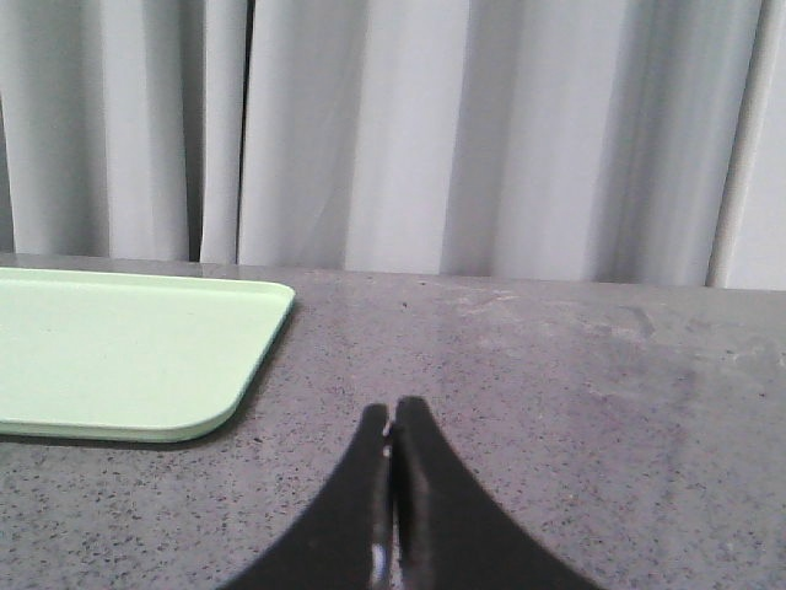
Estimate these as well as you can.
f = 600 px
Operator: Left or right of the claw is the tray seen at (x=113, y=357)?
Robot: Left
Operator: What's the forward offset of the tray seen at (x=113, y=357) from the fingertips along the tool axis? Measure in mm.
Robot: 279 mm
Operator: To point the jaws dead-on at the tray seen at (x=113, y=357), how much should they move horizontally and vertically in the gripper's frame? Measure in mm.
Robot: 197 mm left / 127 mm down
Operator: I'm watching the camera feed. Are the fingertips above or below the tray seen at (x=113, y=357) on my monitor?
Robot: Below
